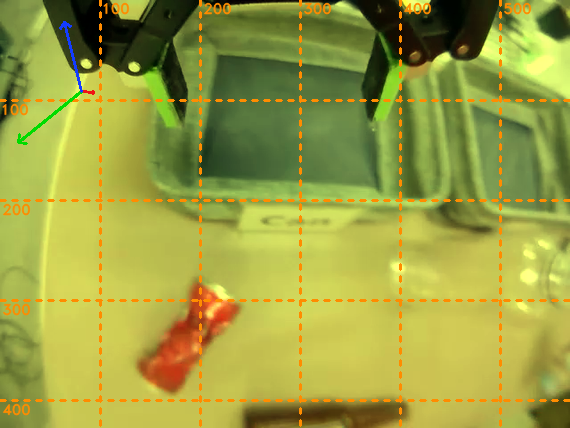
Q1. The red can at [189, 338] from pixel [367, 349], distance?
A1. 208 mm

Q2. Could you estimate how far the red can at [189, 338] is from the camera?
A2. 274 mm

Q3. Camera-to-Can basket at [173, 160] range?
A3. 313 mm

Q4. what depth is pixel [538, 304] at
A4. 427 mm

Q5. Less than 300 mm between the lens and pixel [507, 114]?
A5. No

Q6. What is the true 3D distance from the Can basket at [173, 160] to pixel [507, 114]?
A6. 513 mm

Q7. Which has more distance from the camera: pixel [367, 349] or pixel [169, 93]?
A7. Pixel [367, 349]

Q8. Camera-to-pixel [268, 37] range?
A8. 362 mm

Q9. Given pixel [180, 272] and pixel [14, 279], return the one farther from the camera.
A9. Pixel [14, 279]

